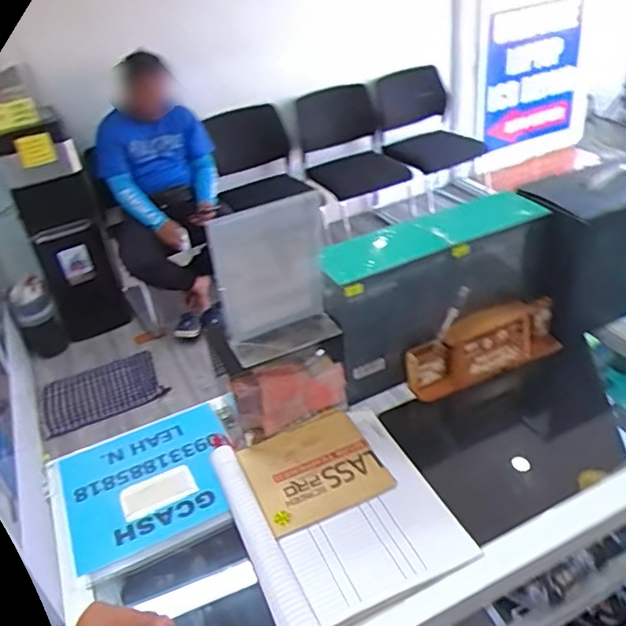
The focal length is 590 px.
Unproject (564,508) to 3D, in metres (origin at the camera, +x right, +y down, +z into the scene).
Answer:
(0.275, 0.214, 0.641)

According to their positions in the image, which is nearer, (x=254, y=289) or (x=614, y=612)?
(x=254, y=289)

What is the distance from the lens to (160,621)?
19.88 inches

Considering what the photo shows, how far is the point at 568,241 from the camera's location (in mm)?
782

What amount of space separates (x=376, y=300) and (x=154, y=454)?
1.161 ft

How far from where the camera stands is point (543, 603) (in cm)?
78.8

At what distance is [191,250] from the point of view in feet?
9.051

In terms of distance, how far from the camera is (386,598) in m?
0.566

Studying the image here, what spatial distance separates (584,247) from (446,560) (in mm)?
456

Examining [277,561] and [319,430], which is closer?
[277,561]

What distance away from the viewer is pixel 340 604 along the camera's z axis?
0.560 m

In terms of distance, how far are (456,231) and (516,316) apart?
0.492ft

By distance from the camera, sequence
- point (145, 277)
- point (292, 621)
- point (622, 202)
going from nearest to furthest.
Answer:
point (292, 621)
point (622, 202)
point (145, 277)

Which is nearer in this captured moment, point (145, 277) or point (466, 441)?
point (466, 441)

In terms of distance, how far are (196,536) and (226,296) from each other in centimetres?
27.3

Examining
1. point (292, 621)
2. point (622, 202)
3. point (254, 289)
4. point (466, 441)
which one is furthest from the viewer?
point (466, 441)

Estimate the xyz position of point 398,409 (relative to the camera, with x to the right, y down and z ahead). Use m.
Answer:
(0.120, 0.136, 0.824)

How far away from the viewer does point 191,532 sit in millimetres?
666

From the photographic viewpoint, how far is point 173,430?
803mm

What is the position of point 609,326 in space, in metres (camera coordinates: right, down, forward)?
(0.442, 0.021, 0.875)

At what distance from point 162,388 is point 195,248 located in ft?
2.175

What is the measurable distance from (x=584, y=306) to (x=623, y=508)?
31.9 cm

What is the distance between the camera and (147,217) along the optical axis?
2647 millimetres
